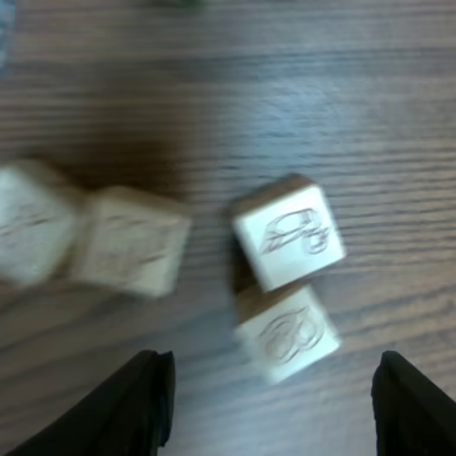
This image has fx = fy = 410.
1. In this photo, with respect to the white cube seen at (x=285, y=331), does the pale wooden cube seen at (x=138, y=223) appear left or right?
left
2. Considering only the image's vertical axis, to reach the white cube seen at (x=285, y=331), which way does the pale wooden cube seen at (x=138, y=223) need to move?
down
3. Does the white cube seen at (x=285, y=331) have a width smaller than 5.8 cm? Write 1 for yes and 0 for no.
1
